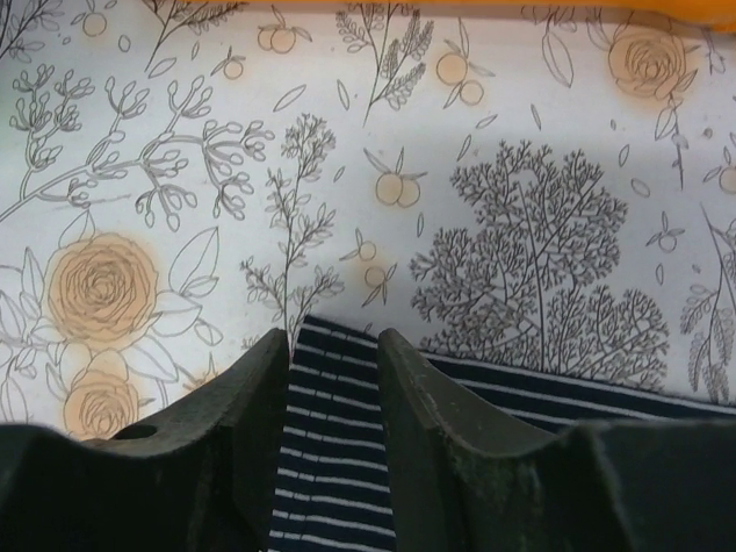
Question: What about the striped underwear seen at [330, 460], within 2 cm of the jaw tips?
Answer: No

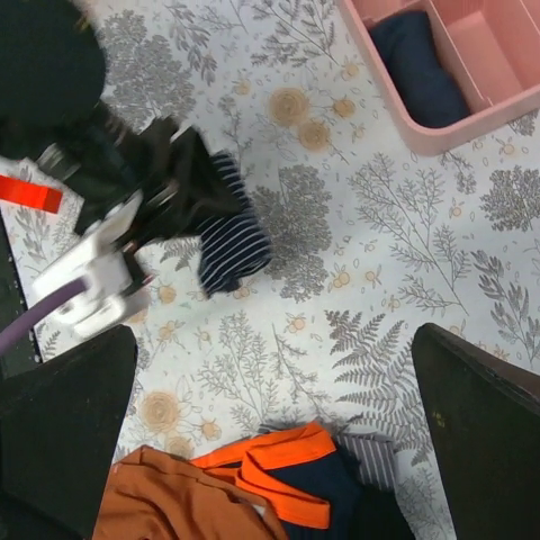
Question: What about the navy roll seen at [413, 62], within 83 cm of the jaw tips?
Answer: Yes

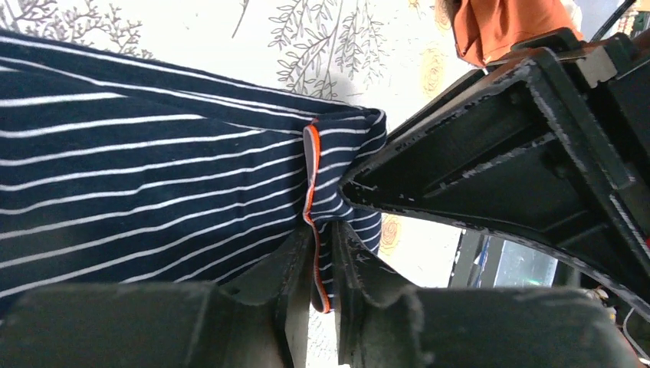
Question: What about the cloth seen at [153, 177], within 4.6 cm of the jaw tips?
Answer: No

